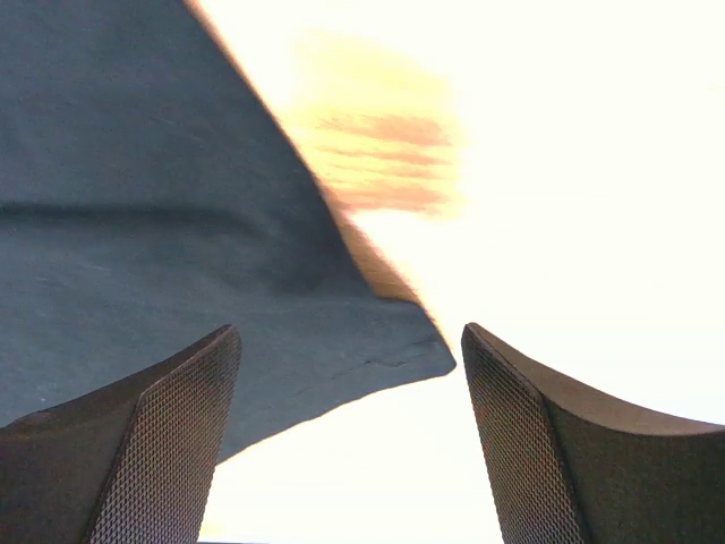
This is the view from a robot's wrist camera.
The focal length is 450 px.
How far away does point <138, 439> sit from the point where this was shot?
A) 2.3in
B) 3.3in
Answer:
B) 3.3in
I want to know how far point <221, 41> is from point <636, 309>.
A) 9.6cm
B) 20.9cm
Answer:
B) 20.9cm
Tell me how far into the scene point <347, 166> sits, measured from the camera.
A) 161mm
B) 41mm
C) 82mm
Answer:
A) 161mm
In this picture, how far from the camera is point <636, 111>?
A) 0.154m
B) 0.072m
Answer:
A) 0.154m
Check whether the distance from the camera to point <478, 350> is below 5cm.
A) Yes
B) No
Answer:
B) No
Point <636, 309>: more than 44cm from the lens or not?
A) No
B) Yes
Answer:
A) No
